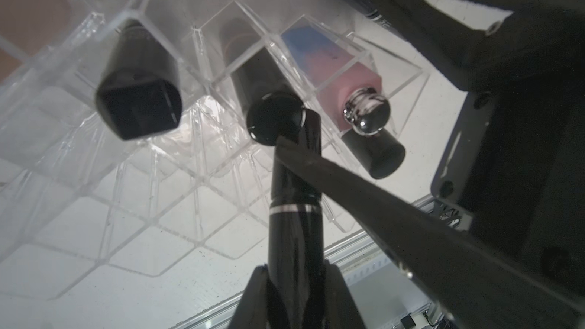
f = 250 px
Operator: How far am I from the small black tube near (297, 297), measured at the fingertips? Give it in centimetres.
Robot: 1.9
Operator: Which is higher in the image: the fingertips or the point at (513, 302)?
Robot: the fingertips
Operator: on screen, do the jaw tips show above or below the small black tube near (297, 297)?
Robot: above
